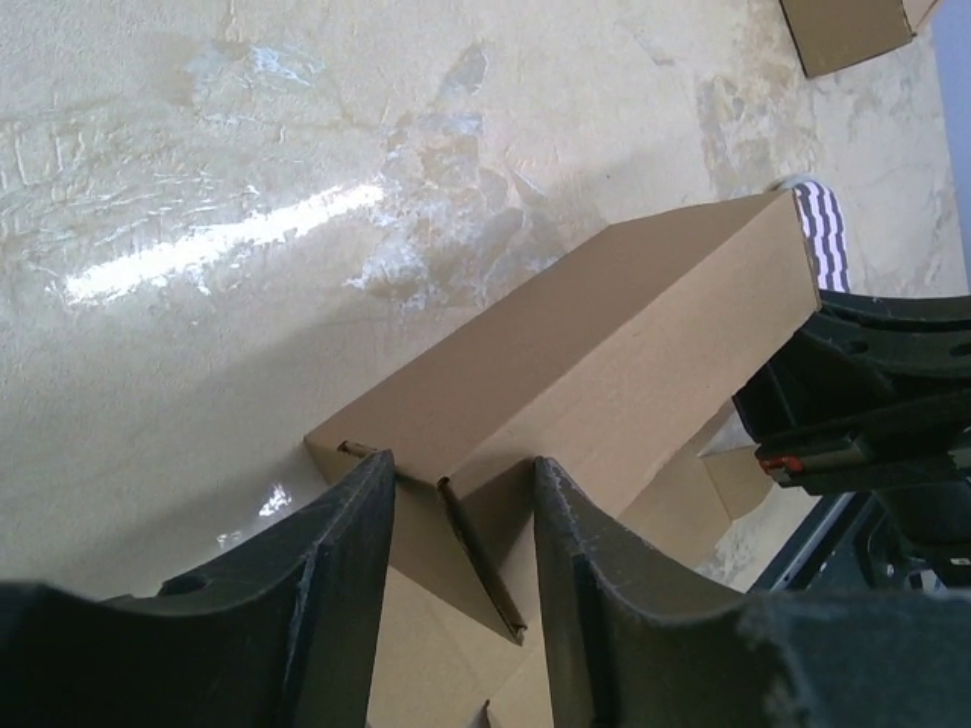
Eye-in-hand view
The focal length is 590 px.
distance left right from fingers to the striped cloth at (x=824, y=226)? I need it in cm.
Approximately 22.3 cm right.
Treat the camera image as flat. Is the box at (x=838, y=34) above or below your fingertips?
In the camera image, the box at (x=838, y=34) is above the fingertips.
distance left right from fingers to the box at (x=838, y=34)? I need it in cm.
Approximately 22.9 cm right.
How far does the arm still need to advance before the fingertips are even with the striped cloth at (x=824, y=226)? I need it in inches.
Around 9.4 in forward.
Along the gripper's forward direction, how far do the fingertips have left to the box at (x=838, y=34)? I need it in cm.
That'd be 32.6 cm.
